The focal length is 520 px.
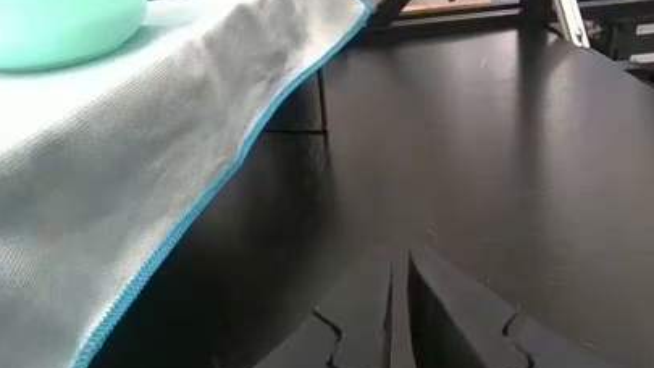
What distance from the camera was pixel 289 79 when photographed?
36.6 centimetres

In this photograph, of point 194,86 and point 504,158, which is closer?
point 194,86

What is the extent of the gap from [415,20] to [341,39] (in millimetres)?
405

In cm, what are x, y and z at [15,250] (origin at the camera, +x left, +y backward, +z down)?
(9.4, -16.2, 2.0)

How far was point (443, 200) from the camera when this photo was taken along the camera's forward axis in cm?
36.8

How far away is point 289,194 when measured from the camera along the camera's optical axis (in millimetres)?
396

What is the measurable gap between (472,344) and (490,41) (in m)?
0.671

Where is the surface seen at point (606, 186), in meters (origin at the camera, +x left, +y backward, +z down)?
(-0.199, -0.361, 0.002)

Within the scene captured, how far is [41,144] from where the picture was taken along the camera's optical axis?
0.566 ft

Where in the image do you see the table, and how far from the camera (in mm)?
(622, 162), 386 mm

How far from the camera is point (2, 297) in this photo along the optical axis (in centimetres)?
15.6

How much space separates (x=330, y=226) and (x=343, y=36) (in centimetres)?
14.8

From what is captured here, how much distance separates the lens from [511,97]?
0.512 metres

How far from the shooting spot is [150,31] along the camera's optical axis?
0.254 m

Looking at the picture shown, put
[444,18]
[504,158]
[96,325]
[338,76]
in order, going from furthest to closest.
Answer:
1. [444,18]
2. [338,76]
3. [504,158]
4. [96,325]

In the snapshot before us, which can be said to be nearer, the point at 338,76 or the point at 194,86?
the point at 194,86

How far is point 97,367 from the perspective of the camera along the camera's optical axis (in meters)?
0.270

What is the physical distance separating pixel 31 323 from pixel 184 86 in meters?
0.123
